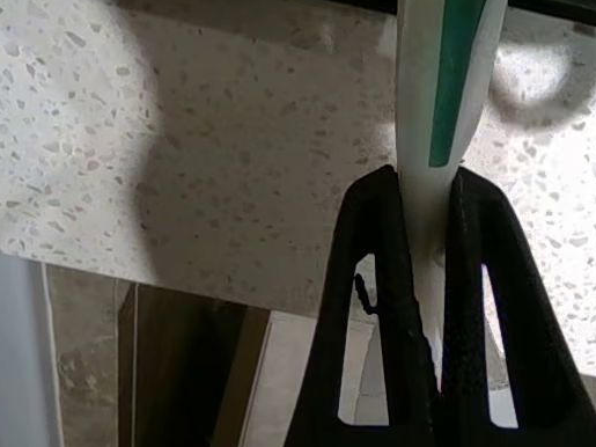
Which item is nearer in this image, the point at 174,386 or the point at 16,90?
the point at 16,90

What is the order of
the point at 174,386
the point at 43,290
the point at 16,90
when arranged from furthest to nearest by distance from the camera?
the point at 174,386 → the point at 43,290 → the point at 16,90

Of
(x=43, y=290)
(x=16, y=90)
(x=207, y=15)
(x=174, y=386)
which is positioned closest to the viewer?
(x=207, y=15)

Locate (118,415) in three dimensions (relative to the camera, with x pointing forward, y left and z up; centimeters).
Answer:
(80.5, 18.4, -19.9)

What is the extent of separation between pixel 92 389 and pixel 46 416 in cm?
5.9

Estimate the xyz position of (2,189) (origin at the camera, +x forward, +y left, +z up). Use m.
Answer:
(0.260, 0.097, 0.011)

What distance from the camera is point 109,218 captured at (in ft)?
0.86

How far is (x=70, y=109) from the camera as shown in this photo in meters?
0.23

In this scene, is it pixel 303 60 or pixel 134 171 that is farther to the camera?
pixel 134 171

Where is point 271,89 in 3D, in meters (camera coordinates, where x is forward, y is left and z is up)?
(0.218, 0.007, 0.038)

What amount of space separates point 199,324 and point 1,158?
1.04 m

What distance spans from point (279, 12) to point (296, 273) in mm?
96

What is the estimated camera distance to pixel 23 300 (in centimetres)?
66.1

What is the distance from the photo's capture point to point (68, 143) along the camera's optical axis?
0.795 ft

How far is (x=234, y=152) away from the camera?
0.23 meters

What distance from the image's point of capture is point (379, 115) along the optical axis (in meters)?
0.22

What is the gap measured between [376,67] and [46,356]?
60.1 cm

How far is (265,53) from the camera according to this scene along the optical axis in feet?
0.69

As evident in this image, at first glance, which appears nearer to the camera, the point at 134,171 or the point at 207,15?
the point at 207,15

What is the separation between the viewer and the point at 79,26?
8.43 inches

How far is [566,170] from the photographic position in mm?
219

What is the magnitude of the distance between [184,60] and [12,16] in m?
0.05

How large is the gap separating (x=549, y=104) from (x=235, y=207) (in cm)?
10.3
